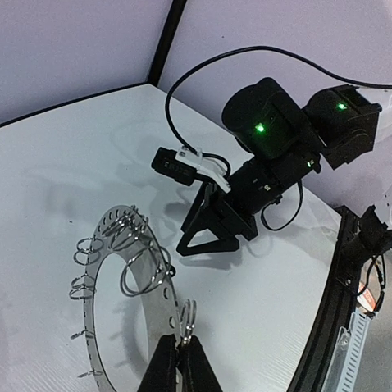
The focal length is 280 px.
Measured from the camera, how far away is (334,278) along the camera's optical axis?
1.691 feet

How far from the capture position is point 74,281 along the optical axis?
0.334 meters

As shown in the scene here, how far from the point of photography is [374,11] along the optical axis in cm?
47.9

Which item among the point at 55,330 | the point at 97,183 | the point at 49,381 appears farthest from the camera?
the point at 97,183

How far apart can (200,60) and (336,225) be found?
0.600m

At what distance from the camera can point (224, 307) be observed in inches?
15.46

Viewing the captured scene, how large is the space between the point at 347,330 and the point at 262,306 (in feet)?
0.632

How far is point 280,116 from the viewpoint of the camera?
261mm

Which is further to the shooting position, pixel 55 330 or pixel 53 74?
pixel 53 74

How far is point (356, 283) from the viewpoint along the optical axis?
1.725 feet

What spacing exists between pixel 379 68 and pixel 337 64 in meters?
0.109

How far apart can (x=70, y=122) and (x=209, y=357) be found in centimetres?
53.2

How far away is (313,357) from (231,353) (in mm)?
149

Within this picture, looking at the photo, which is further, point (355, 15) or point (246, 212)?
point (355, 15)

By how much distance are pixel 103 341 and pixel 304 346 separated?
307 mm

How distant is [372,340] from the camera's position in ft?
1.431

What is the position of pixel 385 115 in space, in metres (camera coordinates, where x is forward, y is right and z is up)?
(0.264, 0.219, 0.091)

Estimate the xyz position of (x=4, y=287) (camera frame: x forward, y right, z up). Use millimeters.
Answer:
(284, -239, -116)

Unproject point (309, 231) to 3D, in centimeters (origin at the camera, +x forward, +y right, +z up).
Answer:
(59.9, 25.7, -7.9)

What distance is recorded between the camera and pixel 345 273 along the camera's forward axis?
0.531 m

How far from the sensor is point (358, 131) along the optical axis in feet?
0.878

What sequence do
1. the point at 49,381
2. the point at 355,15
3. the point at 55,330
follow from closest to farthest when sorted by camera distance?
the point at 49,381
the point at 55,330
the point at 355,15

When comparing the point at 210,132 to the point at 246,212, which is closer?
the point at 246,212
